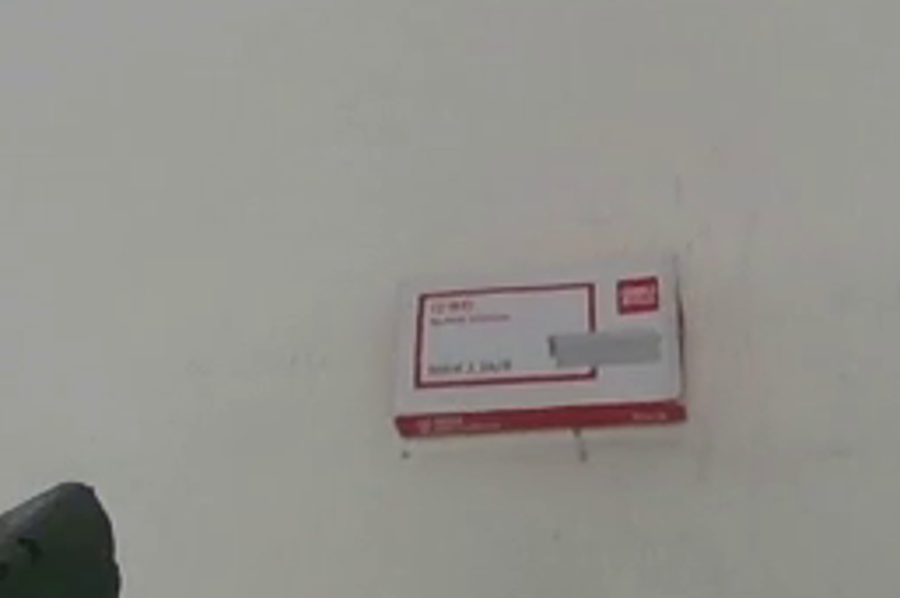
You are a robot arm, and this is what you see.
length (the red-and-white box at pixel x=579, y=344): 6.6 centimetres
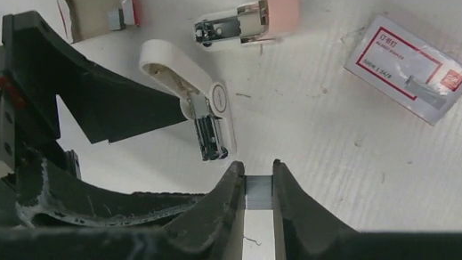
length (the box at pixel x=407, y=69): 6.5 centimetres
